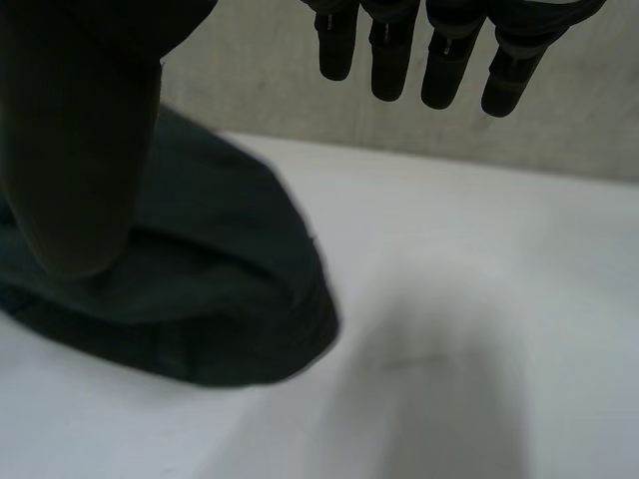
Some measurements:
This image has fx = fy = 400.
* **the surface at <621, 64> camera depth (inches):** 20.6
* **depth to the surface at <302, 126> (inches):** 30.4
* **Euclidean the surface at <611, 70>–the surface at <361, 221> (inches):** 16.8
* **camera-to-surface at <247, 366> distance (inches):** 8.6
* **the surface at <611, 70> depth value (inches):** 20.9
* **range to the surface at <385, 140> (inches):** 27.9
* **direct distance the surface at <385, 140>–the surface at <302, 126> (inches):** 6.8
